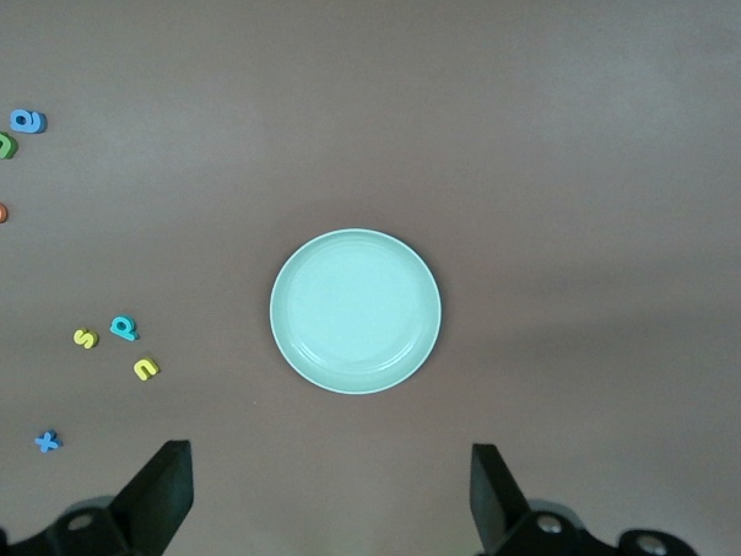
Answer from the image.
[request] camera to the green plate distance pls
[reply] 22.4 inches
